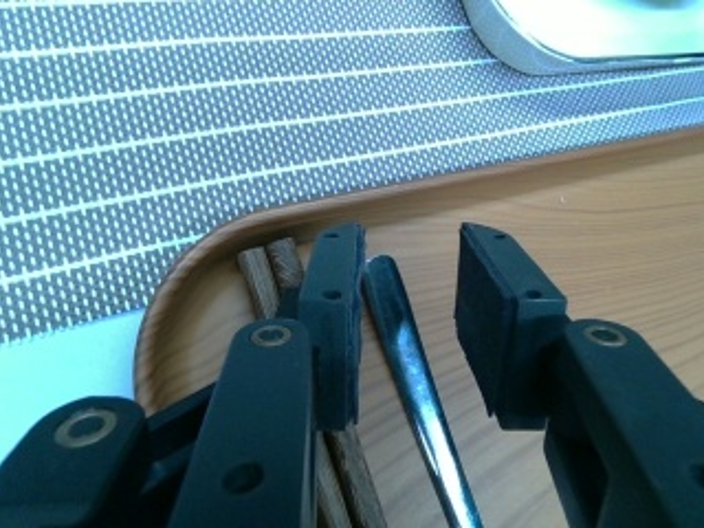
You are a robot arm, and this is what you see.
For the point at (x=647, y=214) versus the point at (x=229, y=287), closer to the camera is the point at (x=229, y=287).
For the point at (x=575, y=89) versus the spoon handle located at (x=405, y=339), closer to the camera is the spoon handle located at (x=405, y=339).
From the viewpoint of this photo, the point at (x=12, y=130) is 11 centimeters away.
The point at (x=207, y=357) lies at roughly 11 centimeters from the camera.
